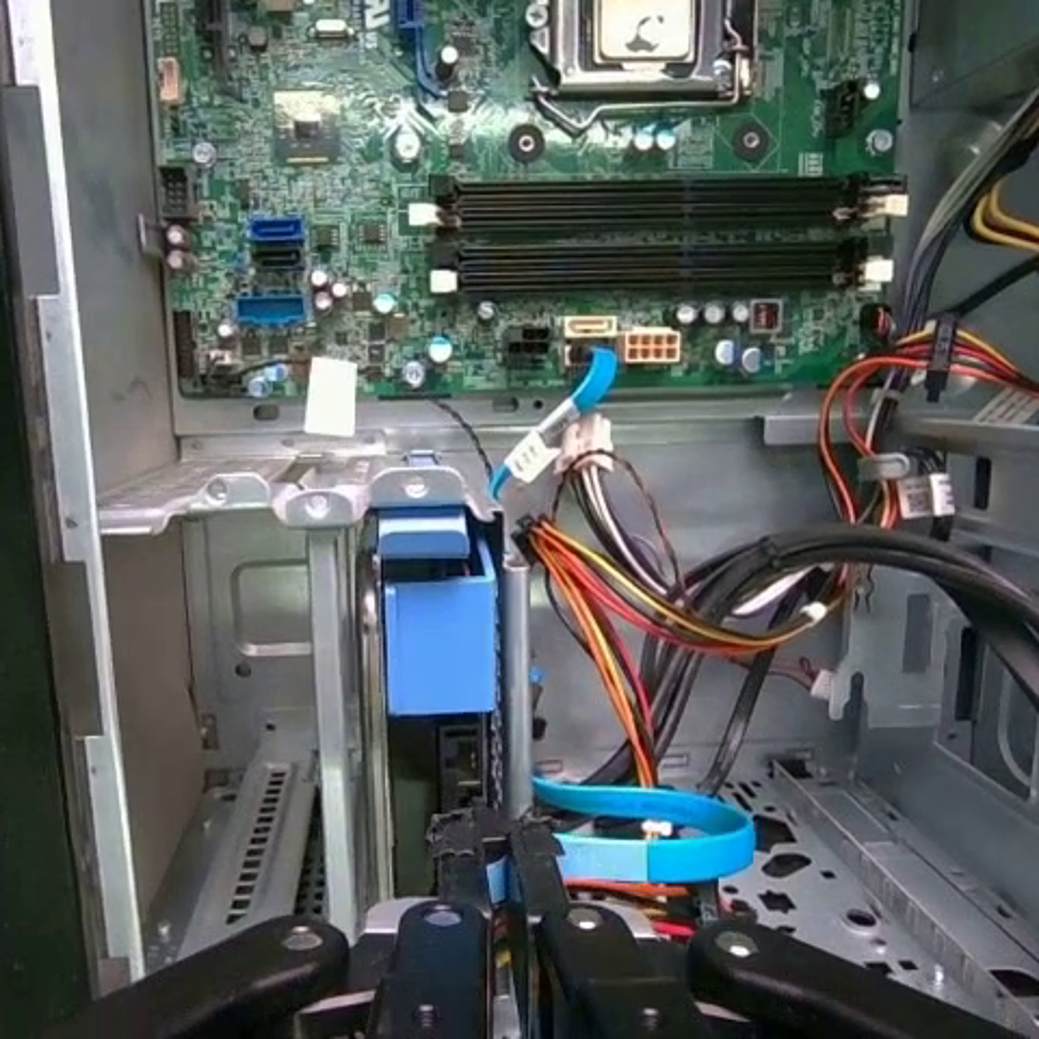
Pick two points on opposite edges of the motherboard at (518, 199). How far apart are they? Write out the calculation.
Physical span ≈ 24.1 cm
Opposite edges: (159, 199), (903, 199)
Apparent span = 903 − 159 = 744 px
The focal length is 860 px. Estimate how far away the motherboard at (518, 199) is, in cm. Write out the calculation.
Depth = focal length × physical span ÷ apparent span = 860 × 24.1 ÷ 744 = 27.9 cm
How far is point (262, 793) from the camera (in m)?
0.298
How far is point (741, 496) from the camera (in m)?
0.319
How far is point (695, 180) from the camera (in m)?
0.284
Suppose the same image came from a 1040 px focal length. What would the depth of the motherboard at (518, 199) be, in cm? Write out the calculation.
Depth = focal length × physical span ÷ apparent span = 1040 × 24.1 ÷ 744 = 33.7 cm
